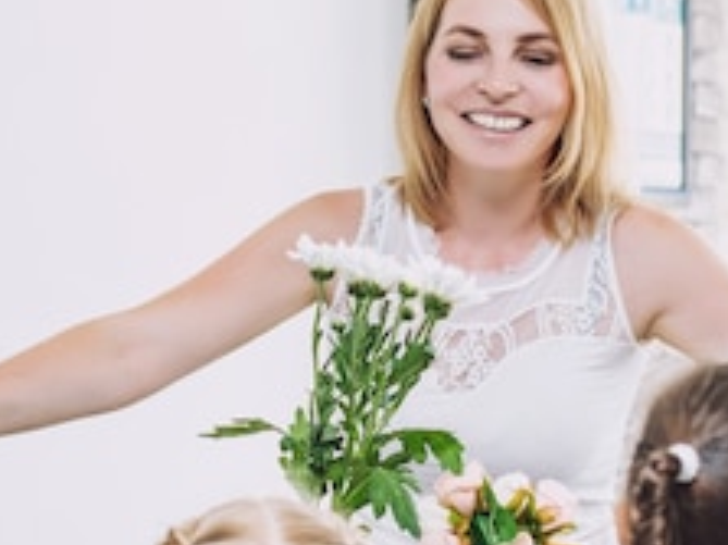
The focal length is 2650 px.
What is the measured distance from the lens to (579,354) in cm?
278

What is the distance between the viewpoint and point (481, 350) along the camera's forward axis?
2.78 m

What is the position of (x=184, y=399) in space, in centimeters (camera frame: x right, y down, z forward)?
(-31, 22, 461)

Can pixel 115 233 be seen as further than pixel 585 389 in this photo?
Yes

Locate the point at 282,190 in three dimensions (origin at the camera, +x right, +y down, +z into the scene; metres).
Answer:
(-0.15, -0.15, 4.80)

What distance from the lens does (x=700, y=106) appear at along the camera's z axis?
5.52m

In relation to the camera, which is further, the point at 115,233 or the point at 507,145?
the point at 115,233

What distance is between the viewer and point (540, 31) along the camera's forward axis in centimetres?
282

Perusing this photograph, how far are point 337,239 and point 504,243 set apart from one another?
0.18 m

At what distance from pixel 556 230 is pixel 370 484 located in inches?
20.6

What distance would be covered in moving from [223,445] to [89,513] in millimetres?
382

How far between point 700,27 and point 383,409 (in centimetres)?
319

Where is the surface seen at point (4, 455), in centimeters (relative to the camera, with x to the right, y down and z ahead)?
(-58, 29, 425)

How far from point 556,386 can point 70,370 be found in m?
0.55

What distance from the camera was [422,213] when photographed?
289 centimetres

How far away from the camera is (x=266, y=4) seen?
4780 millimetres

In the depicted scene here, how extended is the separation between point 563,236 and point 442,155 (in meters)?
0.18

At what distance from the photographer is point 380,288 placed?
2453 mm

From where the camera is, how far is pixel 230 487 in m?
4.73

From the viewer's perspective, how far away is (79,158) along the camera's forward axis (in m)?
4.38

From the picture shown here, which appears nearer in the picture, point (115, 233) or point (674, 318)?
point (674, 318)
